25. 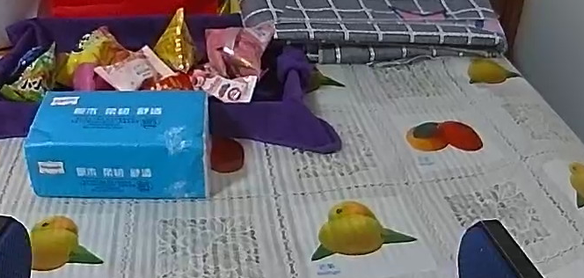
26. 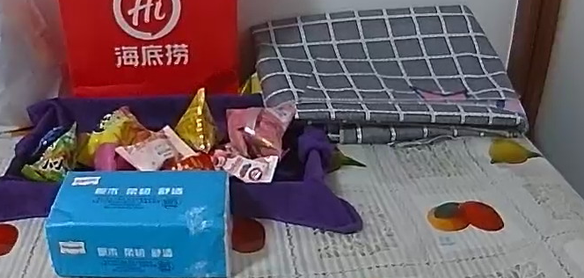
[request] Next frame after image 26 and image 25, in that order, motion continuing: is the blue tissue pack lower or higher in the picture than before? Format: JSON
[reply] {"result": "higher"}
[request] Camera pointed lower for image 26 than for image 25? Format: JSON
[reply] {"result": "no"}
